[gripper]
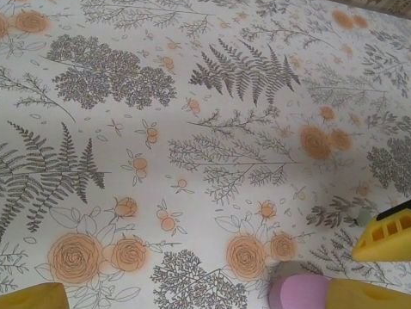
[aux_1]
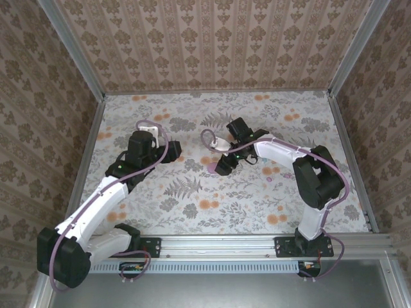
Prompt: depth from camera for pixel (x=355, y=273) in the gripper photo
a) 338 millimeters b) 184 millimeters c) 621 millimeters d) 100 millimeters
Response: a

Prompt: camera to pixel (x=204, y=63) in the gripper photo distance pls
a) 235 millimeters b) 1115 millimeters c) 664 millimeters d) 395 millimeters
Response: d

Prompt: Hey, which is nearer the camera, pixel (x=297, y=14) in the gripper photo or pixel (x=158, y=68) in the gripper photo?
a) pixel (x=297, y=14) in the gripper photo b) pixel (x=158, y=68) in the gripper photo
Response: b

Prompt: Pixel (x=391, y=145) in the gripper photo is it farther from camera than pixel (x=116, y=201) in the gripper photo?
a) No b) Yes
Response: b

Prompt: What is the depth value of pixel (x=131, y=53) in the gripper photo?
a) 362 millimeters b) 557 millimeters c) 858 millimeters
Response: a

